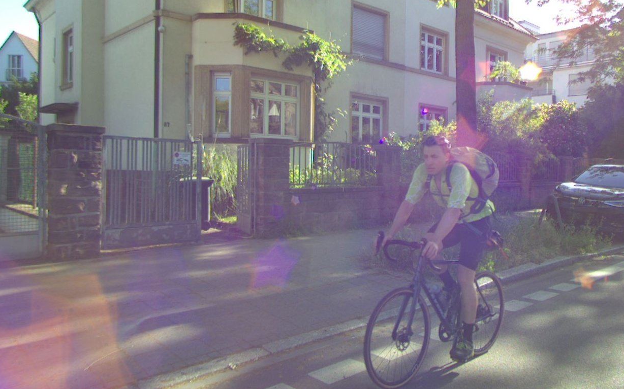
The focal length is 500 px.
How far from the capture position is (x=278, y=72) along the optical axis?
46.0 ft

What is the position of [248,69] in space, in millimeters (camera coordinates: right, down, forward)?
(-1683, -3225, 13356)

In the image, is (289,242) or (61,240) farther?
(289,242)

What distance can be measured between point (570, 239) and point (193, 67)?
32.8 feet

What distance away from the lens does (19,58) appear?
5365 centimetres

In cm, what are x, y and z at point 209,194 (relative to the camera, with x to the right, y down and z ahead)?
(-242, -1, 1206)

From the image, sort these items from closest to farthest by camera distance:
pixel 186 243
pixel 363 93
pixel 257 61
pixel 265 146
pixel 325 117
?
1. pixel 186 243
2. pixel 265 146
3. pixel 257 61
4. pixel 325 117
5. pixel 363 93

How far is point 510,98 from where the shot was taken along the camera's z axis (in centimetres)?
2255

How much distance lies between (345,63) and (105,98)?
8012mm

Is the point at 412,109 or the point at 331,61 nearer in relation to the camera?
the point at 331,61

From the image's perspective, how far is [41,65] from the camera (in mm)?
22139

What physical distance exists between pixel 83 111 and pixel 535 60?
120 ft

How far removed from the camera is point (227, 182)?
493 inches

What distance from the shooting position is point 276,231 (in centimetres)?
943

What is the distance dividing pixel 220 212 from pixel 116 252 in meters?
4.43

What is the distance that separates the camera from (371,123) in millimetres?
18687

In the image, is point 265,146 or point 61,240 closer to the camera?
point 61,240

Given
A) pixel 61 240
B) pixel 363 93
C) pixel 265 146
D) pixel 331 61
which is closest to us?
pixel 61 240

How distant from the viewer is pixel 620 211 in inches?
402

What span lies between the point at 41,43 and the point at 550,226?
70.9 ft

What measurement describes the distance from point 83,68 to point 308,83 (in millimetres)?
7174

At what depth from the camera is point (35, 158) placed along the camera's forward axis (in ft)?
28.0

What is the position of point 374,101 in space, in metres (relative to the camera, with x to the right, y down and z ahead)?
(2.35, -3.38, 18.75)
